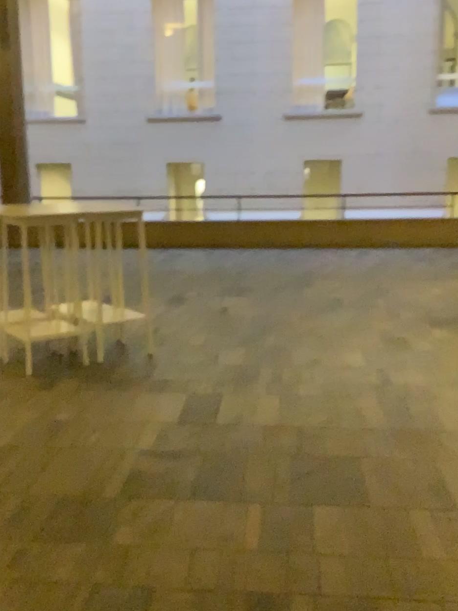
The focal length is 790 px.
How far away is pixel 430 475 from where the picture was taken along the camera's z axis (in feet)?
12.7

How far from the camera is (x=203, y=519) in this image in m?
3.43

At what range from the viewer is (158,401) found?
482 centimetres

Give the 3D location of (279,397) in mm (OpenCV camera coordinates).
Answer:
(316, 575, 4900)

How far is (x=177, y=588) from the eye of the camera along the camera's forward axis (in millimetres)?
2858

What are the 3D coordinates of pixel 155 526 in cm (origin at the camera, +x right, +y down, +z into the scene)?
(-32, 95, 335)

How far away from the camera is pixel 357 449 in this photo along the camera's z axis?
4.20 m

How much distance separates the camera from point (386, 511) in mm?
3484

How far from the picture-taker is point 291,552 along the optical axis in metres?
3.14

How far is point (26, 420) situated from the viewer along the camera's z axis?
457 centimetres

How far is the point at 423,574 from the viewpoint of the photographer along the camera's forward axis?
2.97 m
